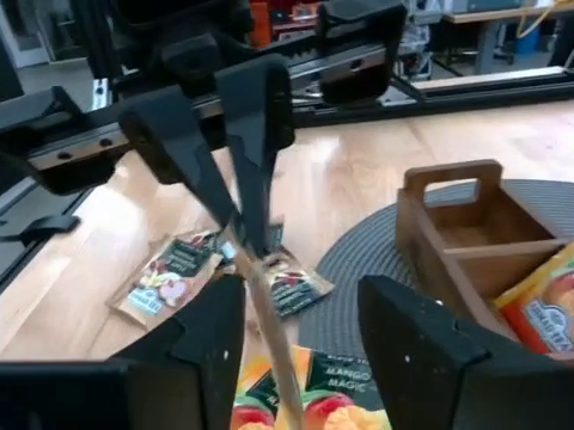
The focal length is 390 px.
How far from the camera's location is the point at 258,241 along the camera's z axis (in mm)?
143

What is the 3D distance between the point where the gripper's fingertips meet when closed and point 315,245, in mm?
228

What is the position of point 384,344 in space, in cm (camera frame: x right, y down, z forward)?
(2.2, 2.9, 8.9)

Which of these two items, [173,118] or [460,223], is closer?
[173,118]

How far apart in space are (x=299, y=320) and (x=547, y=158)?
339 mm

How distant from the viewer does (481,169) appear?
29.2cm

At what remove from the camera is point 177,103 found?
0.15m

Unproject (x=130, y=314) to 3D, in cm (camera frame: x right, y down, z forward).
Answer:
(-11.5, 7.4, 27.9)

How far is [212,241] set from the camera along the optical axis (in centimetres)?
32.5

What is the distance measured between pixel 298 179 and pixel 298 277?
172 millimetres

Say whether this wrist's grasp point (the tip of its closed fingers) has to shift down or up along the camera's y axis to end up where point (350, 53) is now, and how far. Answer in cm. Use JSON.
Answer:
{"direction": "up", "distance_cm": 9.4}

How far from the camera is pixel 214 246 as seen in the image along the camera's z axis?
1.048ft

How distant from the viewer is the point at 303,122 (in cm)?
58.2

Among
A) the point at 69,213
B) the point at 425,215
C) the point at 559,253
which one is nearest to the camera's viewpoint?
the point at 559,253

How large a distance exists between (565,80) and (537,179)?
0.998ft

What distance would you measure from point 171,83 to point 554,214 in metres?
0.33

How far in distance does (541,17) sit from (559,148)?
5.794ft

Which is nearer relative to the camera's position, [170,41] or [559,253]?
[170,41]

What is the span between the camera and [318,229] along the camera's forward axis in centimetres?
35.5

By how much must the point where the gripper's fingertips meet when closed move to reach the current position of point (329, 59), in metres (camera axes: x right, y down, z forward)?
(0.016, -0.092, 0.072)

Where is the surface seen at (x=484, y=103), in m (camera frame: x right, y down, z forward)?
(0.281, -0.159, 0.571)

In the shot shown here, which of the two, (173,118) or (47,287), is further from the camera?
(47,287)

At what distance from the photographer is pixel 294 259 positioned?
0.32 metres

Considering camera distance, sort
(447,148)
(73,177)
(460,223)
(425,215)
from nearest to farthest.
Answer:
(73,177)
(425,215)
(460,223)
(447,148)

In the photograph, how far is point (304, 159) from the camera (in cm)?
49.0

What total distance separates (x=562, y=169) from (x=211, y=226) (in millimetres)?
355

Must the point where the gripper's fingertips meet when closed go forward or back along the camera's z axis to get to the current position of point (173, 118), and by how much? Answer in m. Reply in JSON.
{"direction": "forward", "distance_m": 0.042}
